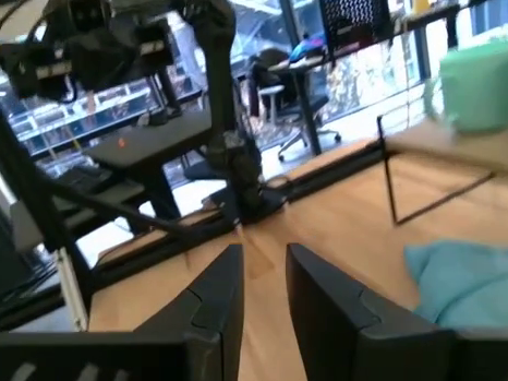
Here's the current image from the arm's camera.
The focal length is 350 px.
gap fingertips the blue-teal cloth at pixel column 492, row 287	338 mm
